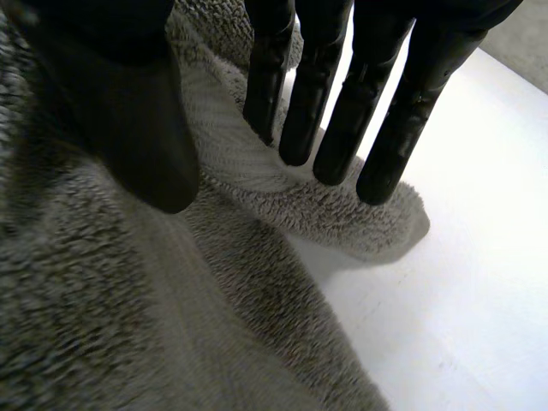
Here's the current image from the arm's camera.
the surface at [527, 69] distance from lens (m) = 0.528
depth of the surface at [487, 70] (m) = 0.510
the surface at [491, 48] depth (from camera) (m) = 0.549
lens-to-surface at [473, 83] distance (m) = 0.469
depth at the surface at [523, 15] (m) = 0.508
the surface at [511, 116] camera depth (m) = 0.444
